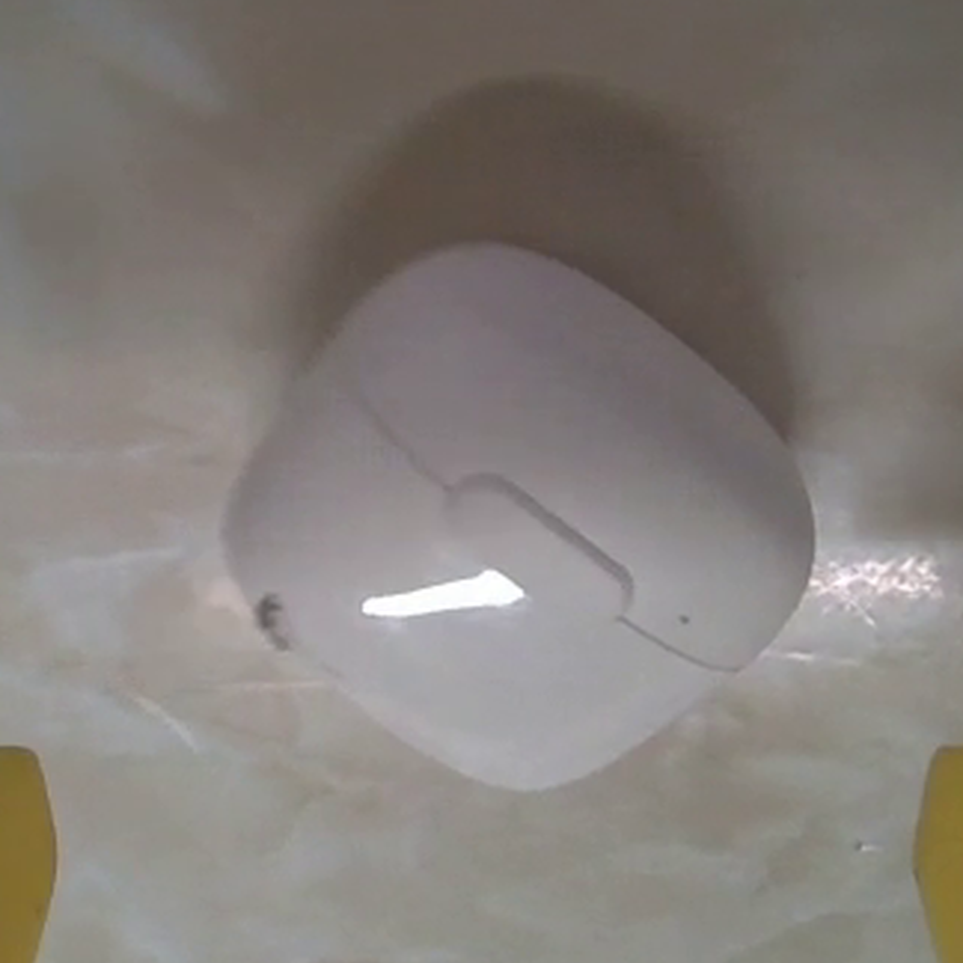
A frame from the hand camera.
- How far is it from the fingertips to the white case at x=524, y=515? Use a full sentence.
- Measured from the fingertips, the white case at x=524, y=515 is 1 inch away.
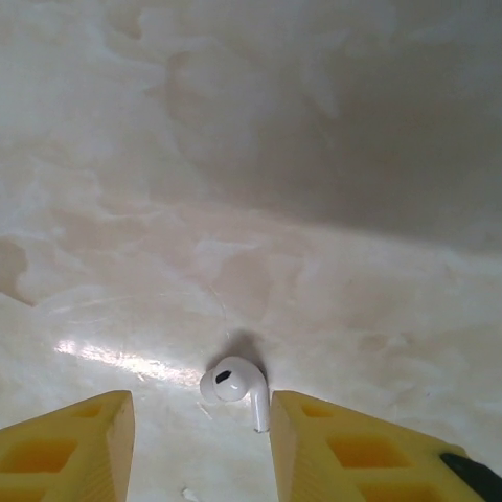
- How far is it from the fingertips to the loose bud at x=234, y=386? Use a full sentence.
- Measured from the fingertips, the loose bud at x=234, y=386 is 2 inches away.
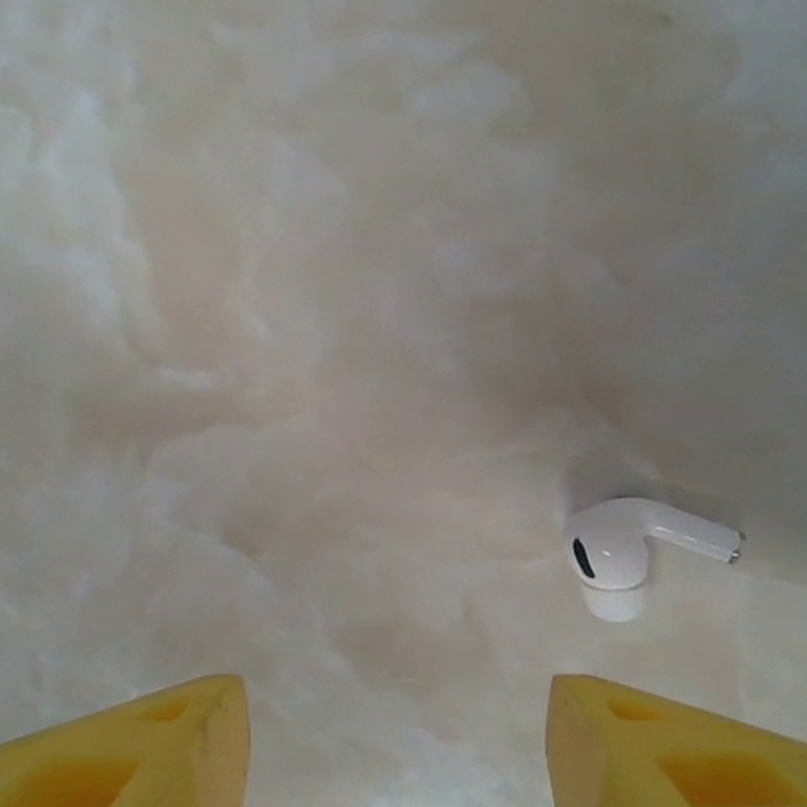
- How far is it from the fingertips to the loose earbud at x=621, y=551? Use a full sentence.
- Measured from the fingertips, the loose earbud at x=621, y=551 is 2 inches away.
